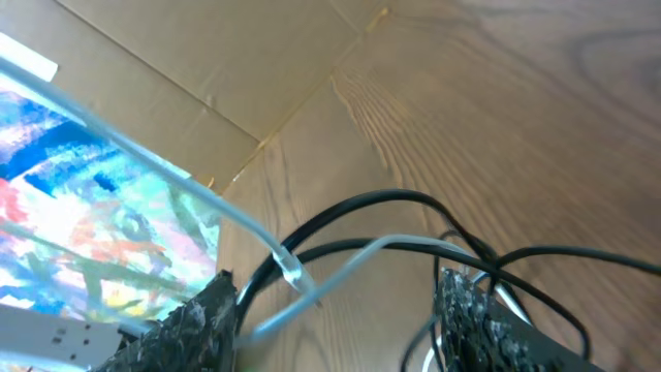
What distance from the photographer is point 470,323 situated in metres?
0.07

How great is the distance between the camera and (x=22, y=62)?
719mm

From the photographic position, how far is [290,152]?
77.6 centimetres

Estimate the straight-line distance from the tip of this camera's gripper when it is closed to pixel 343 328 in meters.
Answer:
0.33

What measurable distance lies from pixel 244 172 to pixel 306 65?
0.34 m

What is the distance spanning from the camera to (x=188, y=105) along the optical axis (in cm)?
84.0

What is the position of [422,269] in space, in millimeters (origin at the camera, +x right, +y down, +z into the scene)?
(103, 92, 362)

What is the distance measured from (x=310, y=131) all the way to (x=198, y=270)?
71.4 centimetres

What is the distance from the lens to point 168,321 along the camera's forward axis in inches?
2.67

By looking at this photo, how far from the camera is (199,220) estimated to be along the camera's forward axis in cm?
105.1

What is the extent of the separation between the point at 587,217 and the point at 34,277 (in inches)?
54.61

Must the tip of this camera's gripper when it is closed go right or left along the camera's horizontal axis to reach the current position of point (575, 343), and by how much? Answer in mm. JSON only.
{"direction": "right", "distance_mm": 178}

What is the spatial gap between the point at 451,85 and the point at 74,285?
1273mm

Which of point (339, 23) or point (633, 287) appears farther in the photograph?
point (339, 23)

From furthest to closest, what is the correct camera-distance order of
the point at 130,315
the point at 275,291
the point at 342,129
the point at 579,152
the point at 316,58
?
1. the point at 130,315
2. the point at 316,58
3. the point at 342,129
4. the point at 275,291
5. the point at 579,152

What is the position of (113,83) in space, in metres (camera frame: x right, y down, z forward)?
(-0.500, -0.236, 0.775)

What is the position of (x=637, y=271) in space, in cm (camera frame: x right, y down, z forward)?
(21.8, 6.1, 23.4)

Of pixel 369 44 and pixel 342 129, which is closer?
pixel 342 129

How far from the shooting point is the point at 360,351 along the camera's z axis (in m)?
0.36

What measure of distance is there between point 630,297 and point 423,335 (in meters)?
0.16

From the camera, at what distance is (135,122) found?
83.8 centimetres

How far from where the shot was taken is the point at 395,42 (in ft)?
2.24

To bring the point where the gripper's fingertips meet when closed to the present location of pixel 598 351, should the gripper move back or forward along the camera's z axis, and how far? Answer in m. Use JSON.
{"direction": "forward", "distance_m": 0.132}

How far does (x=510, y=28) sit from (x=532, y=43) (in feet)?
0.19

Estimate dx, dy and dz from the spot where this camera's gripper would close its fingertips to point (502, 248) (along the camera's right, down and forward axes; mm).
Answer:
(163, 25, 216)

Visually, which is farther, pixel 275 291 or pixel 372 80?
pixel 372 80

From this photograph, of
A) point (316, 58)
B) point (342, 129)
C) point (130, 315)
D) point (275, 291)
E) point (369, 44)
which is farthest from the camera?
point (130, 315)
